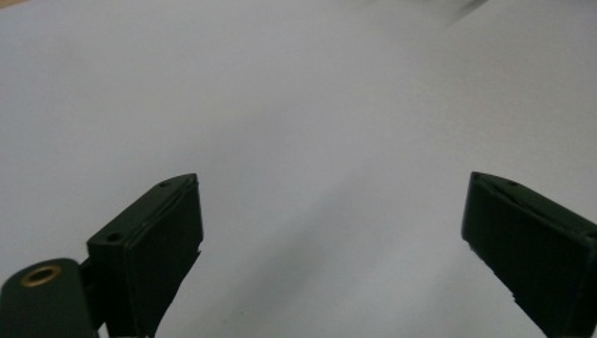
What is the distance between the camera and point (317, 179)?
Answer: 18.1 centimetres.
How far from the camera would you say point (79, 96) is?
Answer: 21.4 centimetres.
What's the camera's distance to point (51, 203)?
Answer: 17.0 centimetres.
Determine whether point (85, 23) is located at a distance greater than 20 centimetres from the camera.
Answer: Yes.
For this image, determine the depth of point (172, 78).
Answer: 22.5 centimetres.
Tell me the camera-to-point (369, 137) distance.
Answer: 19.8 centimetres.
